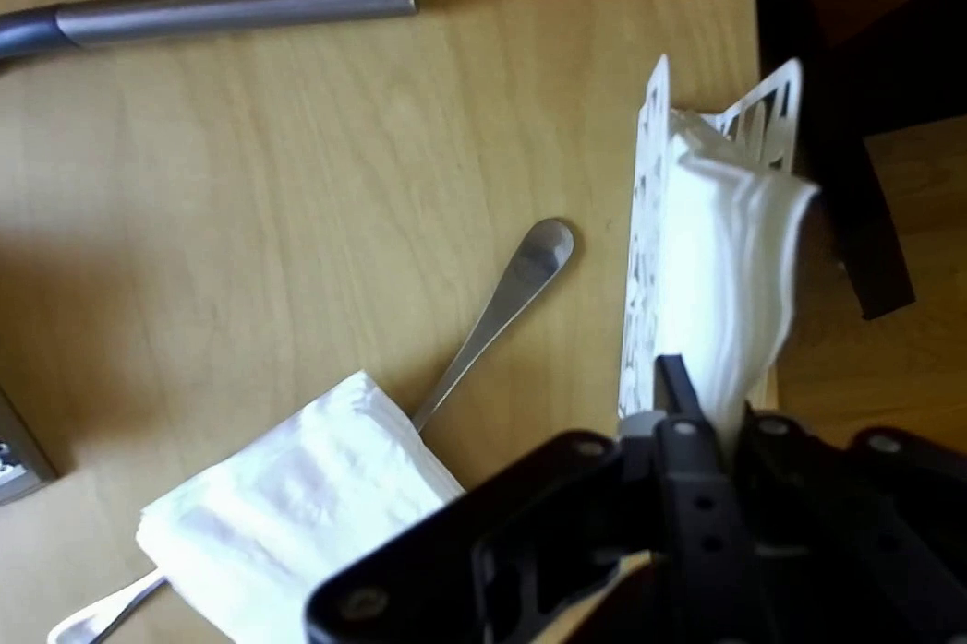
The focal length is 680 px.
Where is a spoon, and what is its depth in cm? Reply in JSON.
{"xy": [545, 248], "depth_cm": 34.1}
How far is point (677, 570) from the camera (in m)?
0.083
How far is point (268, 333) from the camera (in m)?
0.357
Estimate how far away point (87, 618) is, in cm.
39.2
